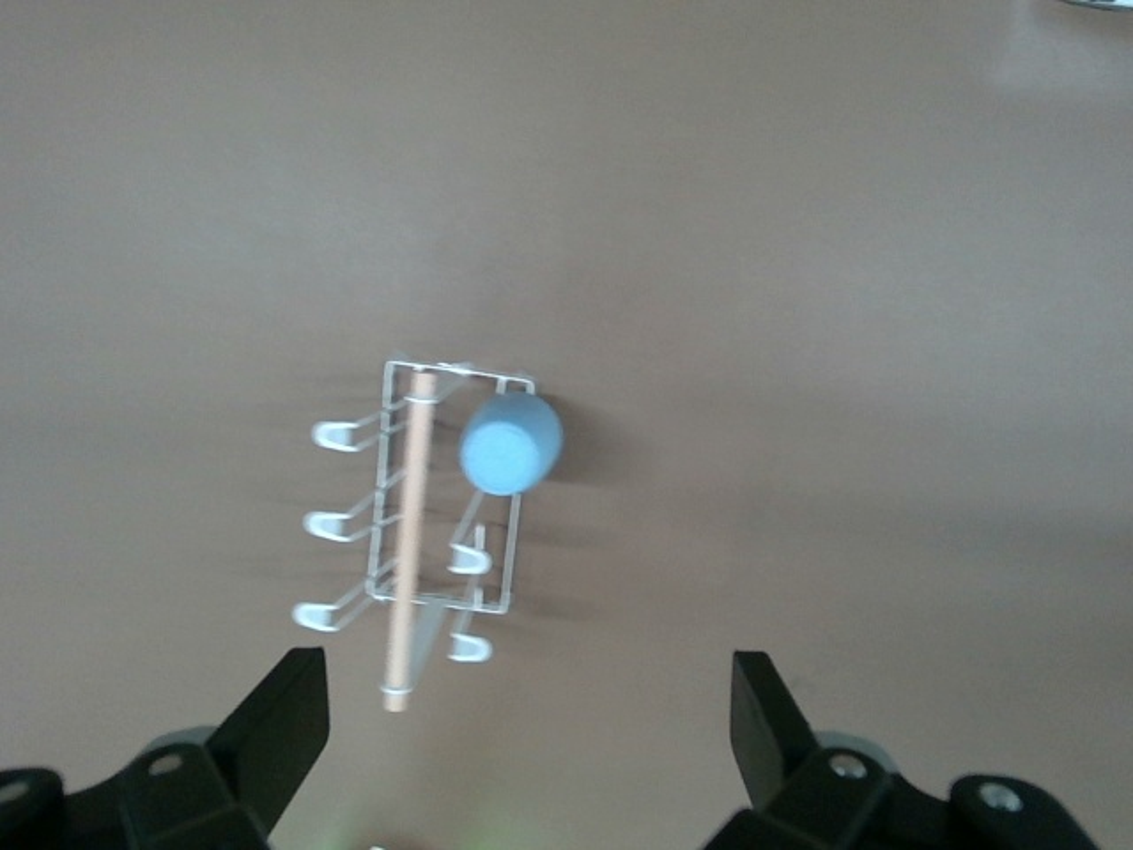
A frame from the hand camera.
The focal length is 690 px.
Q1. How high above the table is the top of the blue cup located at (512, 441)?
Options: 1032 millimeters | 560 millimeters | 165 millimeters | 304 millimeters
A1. 165 millimeters

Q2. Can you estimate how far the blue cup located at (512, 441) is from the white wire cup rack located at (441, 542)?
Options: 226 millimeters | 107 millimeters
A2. 226 millimeters

